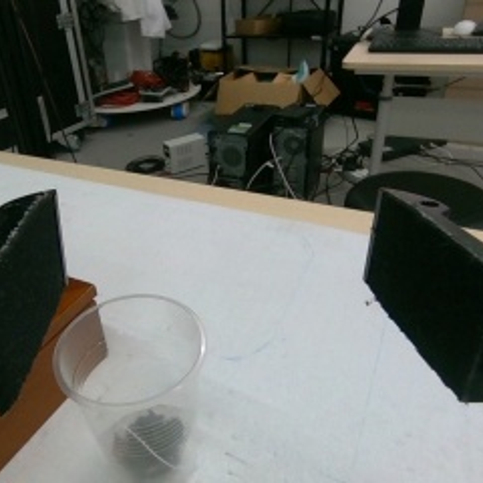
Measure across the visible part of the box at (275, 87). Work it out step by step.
Actual span ≈ 67.2 cm
Edge pixels: (220, 92), (332, 82)
Span in pixels = √((332 - 220)² + (92 - 82)²) = 112 px
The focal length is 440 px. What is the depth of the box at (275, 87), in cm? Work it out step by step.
Depth = focal length · actual span / span in pixels = 440 · 67.2 / 112 = 264.0 cm
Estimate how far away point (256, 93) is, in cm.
250.0
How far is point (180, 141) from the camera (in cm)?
217.2
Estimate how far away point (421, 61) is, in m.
1.18
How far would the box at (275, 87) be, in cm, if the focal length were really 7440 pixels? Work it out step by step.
Depth = focal length · actual span / span in pixels = 7440 · 67.2 / 112 = 4464.0 cm
